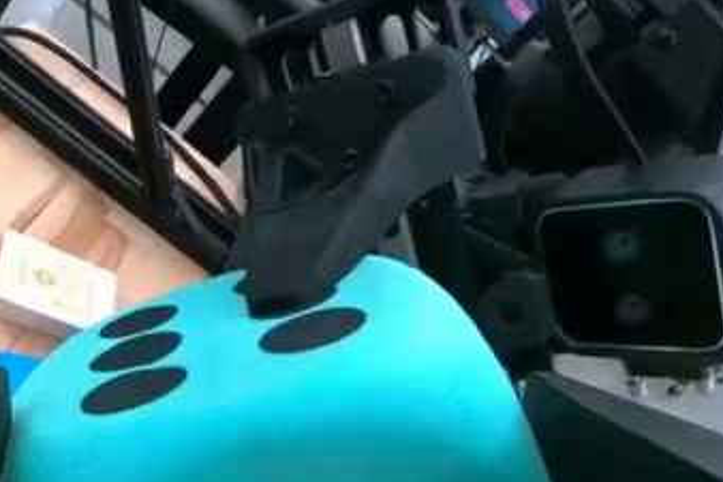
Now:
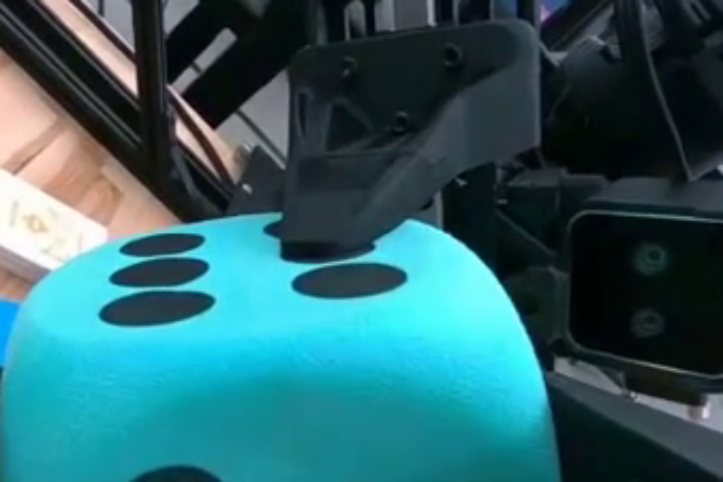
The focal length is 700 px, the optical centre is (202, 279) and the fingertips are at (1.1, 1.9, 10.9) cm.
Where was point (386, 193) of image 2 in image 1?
[341, 234]
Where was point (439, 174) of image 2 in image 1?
[392, 205]
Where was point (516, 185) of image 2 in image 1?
[478, 196]
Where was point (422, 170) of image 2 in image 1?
[373, 205]
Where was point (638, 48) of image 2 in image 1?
[571, 50]
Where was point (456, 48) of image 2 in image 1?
[388, 82]
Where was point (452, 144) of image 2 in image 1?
[400, 174]
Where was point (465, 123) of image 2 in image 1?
[409, 151]
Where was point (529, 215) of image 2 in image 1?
[495, 223]
